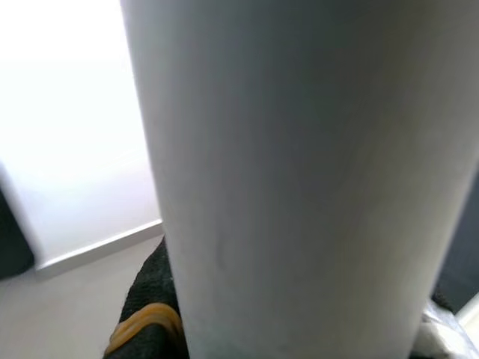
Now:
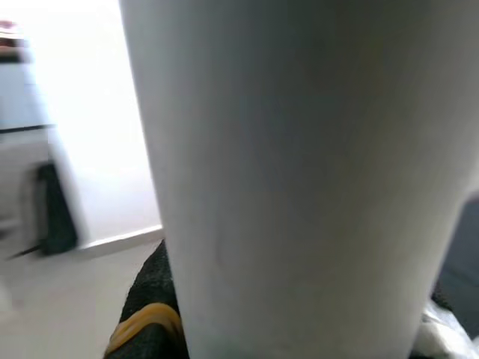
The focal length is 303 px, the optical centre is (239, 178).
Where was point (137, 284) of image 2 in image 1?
on the gripper
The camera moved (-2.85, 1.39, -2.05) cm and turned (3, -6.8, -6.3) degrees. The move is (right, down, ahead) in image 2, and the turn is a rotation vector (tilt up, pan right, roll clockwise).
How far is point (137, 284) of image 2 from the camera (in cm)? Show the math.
Match in image 1: it moves with the camera, so can't triangulate
Depth ≈ 6.9 cm
